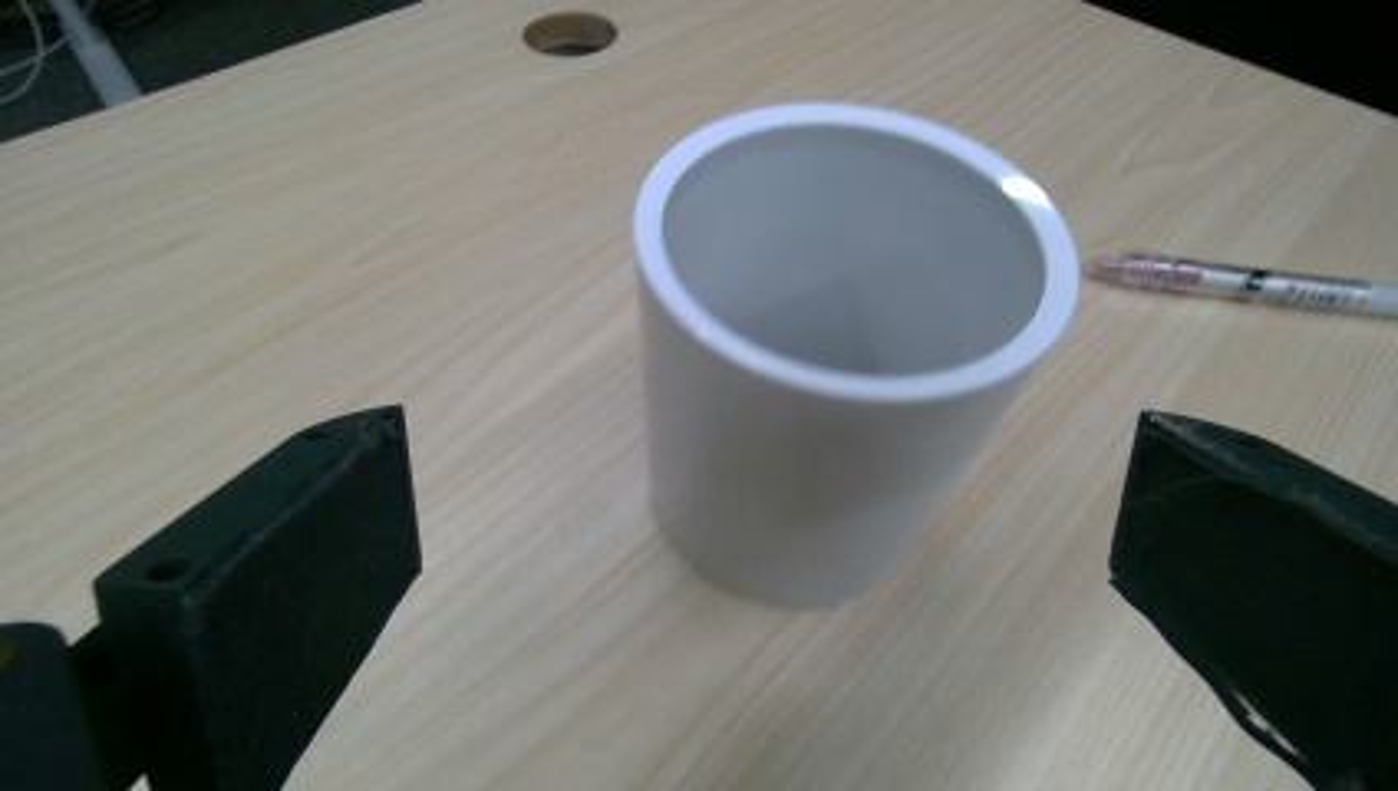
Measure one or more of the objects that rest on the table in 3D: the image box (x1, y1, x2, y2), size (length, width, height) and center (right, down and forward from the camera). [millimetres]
white cup: [633, 105, 1078, 606], [83, 82, 95], [29, -4, 177] mm

